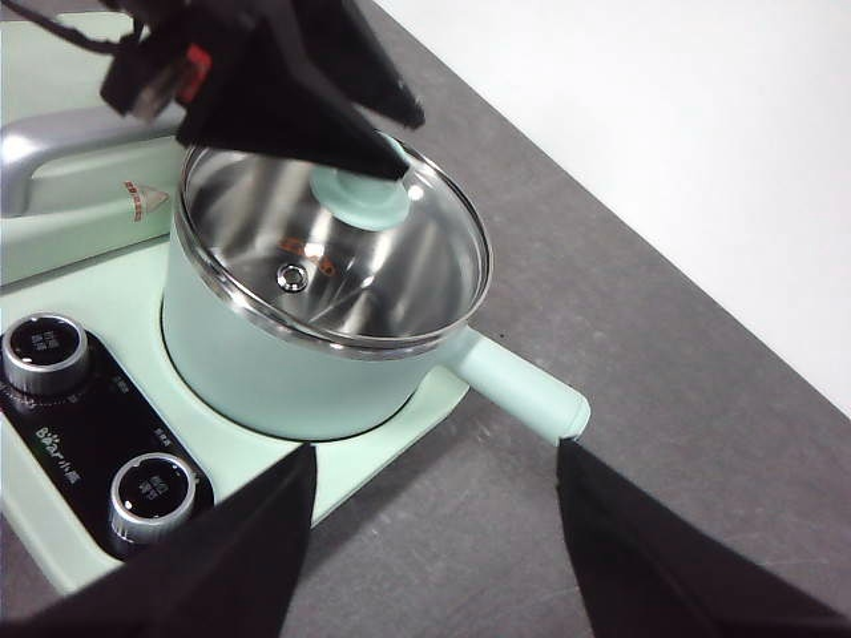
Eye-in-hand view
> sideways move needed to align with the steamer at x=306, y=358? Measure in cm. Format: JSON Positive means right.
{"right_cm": -5.7}
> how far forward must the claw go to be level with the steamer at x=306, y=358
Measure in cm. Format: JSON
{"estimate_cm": 13.1}
